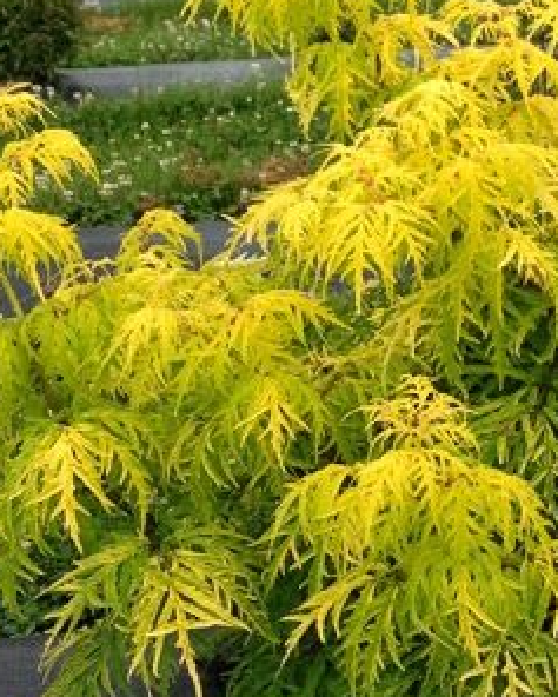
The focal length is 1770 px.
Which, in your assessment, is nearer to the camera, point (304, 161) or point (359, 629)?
point (359, 629)

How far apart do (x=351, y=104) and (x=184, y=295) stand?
800 millimetres

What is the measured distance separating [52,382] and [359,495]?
39.3 inches

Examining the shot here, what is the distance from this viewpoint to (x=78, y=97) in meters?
12.0

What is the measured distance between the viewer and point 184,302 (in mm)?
3925

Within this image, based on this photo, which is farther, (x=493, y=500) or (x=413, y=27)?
(x=413, y=27)

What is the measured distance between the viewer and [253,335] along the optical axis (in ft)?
11.8

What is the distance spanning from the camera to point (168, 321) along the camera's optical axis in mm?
3536

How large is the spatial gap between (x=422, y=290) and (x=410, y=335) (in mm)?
110

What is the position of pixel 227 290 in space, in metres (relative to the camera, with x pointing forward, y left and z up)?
(3.96, 0.11, 0.13)

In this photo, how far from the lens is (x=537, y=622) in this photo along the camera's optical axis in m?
3.52

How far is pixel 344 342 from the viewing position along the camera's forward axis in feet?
14.2

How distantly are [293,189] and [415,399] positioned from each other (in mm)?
595

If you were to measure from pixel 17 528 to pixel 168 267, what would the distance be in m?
0.70

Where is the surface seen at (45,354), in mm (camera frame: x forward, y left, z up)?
(3879, 501, -12)

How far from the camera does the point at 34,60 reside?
12055mm

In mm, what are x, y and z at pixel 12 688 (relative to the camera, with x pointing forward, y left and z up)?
(4874, 716, -919)

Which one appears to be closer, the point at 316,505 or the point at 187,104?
the point at 316,505

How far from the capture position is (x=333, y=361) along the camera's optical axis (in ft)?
12.9

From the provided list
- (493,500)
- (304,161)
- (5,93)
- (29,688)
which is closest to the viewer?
(493,500)

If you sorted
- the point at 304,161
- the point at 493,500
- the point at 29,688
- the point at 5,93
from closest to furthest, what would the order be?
1. the point at 493,500
2. the point at 5,93
3. the point at 29,688
4. the point at 304,161

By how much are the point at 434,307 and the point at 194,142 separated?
22.9 ft

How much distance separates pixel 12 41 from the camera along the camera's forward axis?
12.0 m
